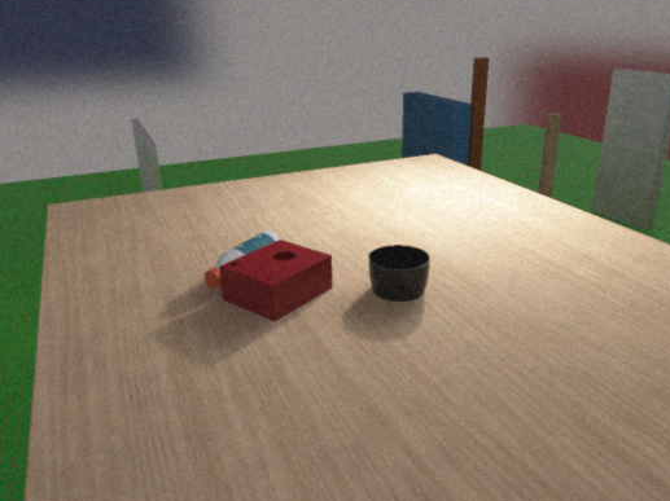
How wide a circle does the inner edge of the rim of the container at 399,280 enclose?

9 cm

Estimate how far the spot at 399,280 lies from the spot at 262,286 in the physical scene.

20 cm

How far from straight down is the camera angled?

67 deg

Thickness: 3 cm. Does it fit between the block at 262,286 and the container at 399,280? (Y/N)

Y

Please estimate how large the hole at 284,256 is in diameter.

4 cm

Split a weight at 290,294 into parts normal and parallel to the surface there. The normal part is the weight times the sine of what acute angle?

0 deg

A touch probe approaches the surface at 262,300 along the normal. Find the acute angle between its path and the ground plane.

0 deg

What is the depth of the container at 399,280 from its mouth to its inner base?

5 cm

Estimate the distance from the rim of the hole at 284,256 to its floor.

1 cm

